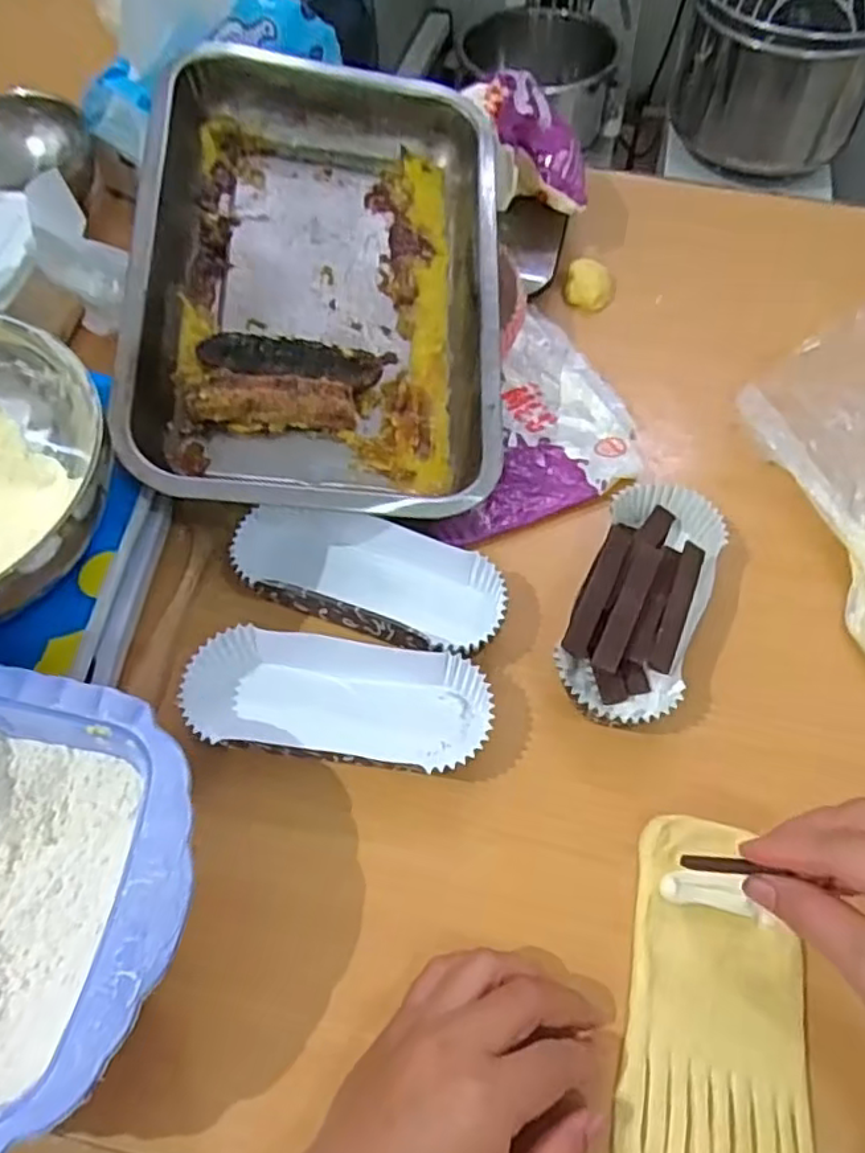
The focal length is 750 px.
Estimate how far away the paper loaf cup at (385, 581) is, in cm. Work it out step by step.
Endpoints: (237, 525), (503, 621)
True size ≈ 15.4 cm
Size in pixels = sqrt((503 - 237)^2 + (621 - 525)^2) = 283 px
Distance from the camera = focal length * true size / size in pixels = 750 * 15.4 / 283 = 40.8 cm
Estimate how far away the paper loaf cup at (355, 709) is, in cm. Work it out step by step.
Endpoints: (182, 677), (493, 721)
True size ≈ 15.8 cm
Size in pixels = sqrt((493 - 182)^2 + (721 - 677)^2) = 314 px
Distance from the camera = focal length * true size / size in pixels = 750 * 15.8 / 314 = 37.7 cm
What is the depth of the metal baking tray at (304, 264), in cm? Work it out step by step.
Endpoints: (304, 59), (304, 509)
True size ≈ 26.8 cm
Size in pixels = 509 - 59 = 450 px
Distance from the camera = focal length * true size / size in pixels = 750 * 26.8 / 450 = 44.7 cm
